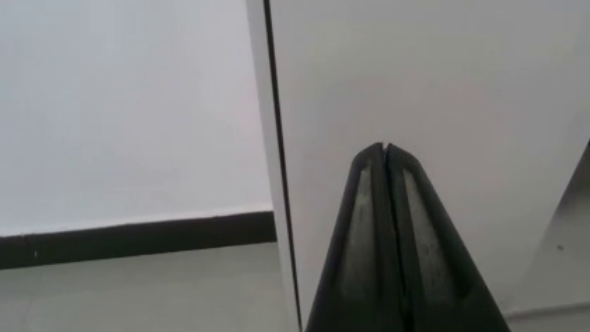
Q: Which one's nearer, pixel (219,126) or pixel (11,39)?
A: pixel (11,39)
Q: Could you figure out which of pixel (157,175) and pixel (540,69) is farther away?
A: pixel (157,175)
Q: How far into the scene is pixel (51,238), counting from the camera?
A: roughly 681 mm
Q: Distance from camera: which is greater, pixel (509,293) or pixel (550,229)?
A: pixel (550,229)
